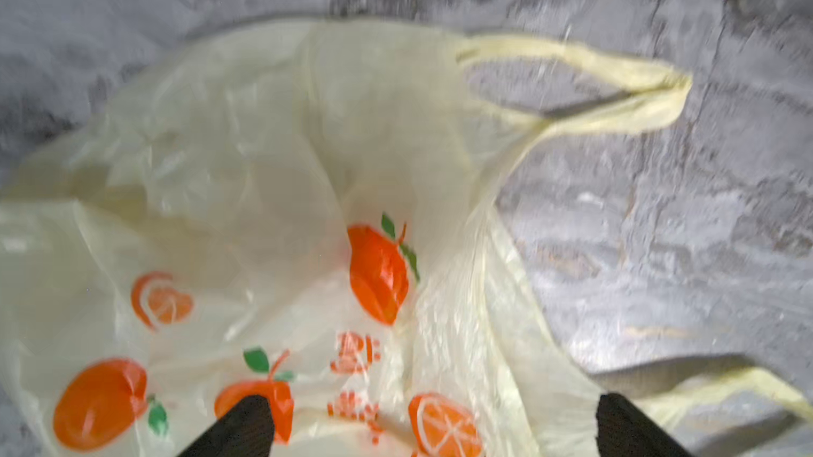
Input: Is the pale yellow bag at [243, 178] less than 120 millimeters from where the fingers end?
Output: No
